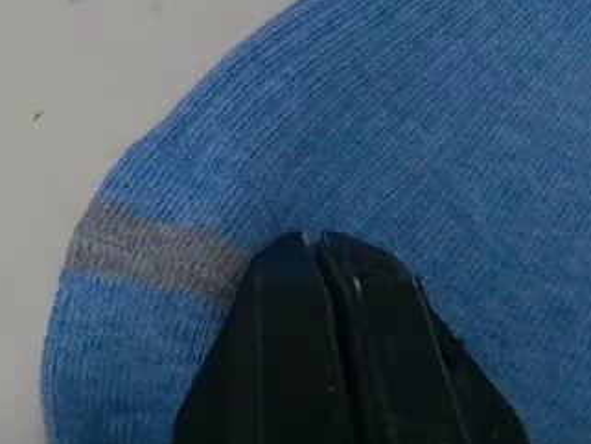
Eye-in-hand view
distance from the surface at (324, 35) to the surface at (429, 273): 0.04 m
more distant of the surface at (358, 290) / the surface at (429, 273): the surface at (429, 273)
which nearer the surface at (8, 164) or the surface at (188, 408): the surface at (188, 408)
